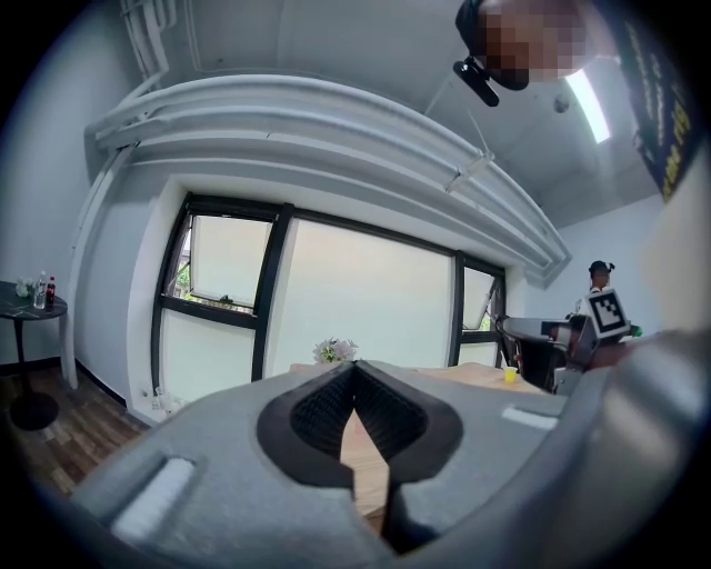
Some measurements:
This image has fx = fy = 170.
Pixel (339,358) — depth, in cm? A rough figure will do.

69 cm

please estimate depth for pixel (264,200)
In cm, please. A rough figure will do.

113 cm

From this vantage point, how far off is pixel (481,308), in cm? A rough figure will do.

183 cm

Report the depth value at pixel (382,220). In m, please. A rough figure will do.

1.28 m

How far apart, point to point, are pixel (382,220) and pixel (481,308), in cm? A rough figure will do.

169 cm

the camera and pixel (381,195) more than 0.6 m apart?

Yes

